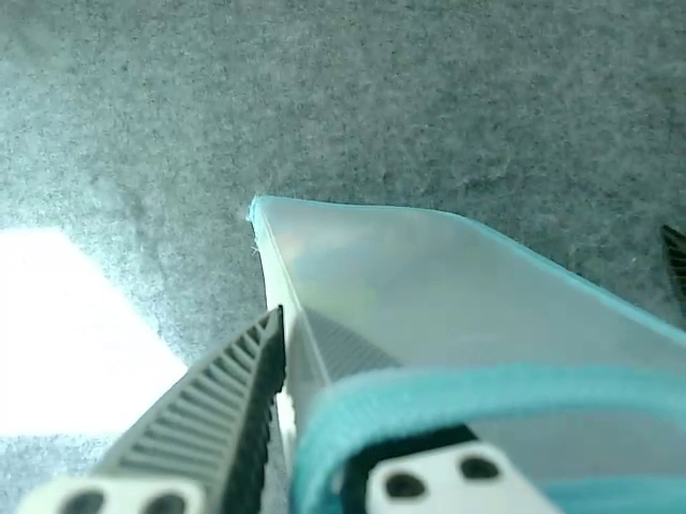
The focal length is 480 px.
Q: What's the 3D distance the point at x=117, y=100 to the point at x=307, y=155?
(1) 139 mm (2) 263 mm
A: (1) 139 mm
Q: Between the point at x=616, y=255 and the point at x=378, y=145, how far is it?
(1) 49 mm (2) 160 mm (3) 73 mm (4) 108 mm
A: (2) 160 mm
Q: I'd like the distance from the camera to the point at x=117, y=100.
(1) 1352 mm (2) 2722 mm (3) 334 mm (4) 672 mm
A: (3) 334 mm
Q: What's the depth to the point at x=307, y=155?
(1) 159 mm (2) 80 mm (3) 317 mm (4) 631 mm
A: (3) 317 mm
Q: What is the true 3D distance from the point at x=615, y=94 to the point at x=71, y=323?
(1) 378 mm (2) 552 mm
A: (1) 378 mm
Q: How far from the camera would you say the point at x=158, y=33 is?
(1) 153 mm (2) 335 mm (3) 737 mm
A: (2) 335 mm
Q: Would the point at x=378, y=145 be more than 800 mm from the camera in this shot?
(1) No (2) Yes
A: (1) No
